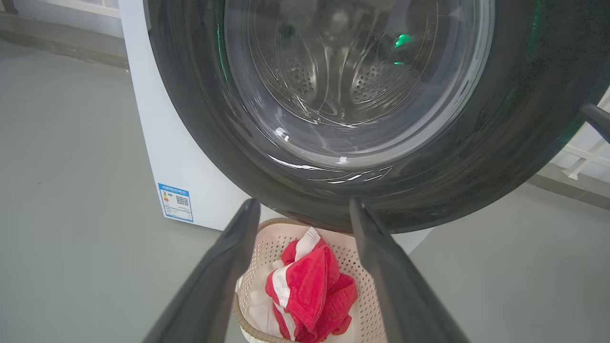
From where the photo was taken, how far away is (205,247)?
53.9 centimetres

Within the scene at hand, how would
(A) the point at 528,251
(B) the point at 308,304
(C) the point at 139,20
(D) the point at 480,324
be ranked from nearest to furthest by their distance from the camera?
(C) the point at 139,20 → (B) the point at 308,304 → (D) the point at 480,324 → (A) the point at 528,251

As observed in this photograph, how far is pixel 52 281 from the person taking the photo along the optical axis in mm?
398

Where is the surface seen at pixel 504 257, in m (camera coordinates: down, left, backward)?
(0.281, -0.739, -0.835)

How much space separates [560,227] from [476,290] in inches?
37.09

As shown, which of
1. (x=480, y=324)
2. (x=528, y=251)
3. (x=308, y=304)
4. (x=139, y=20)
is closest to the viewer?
(x=139, y=20)

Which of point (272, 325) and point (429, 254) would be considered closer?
point (272, 325)

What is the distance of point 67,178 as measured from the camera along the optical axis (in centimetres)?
55.0

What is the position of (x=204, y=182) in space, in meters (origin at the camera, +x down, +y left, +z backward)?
(0.000, 0.211, -0.479)

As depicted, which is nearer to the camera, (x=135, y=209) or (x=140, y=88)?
(x=140, y=88)

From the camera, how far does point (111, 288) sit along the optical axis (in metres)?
0.42

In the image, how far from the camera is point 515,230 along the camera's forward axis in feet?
3.27

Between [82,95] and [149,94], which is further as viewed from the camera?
[82,95]

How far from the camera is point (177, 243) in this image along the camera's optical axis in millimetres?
526

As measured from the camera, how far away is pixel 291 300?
429 millimetres

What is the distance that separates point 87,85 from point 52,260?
28.61 inches

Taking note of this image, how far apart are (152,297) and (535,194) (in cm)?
185.3

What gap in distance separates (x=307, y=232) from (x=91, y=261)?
0.44 meters

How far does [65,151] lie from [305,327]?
0.77m

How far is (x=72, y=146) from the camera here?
0.62 metres

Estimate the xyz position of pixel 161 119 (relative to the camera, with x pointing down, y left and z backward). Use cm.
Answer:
(-11.0, 25.1, -39.4)

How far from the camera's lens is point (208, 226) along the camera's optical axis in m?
0.57

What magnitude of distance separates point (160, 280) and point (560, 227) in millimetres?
1772
